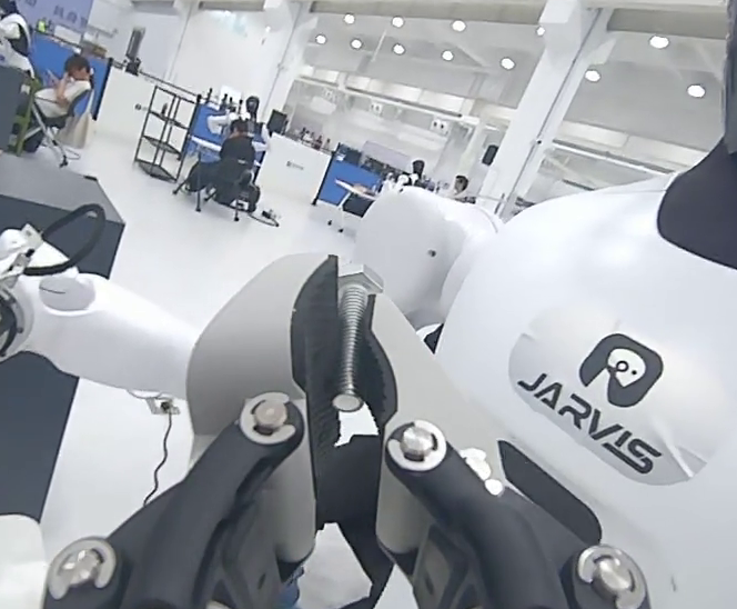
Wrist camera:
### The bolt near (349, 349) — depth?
12.6 cm

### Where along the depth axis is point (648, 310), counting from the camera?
26.1 cm

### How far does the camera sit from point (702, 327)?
24.7 cm

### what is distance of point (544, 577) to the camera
7.2 cm

